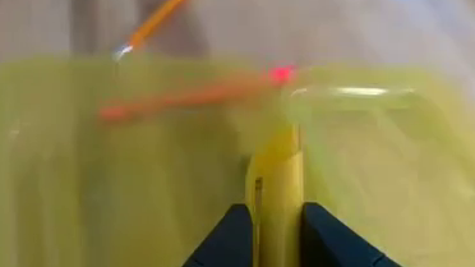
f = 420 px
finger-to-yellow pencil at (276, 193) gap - 0.5 inches
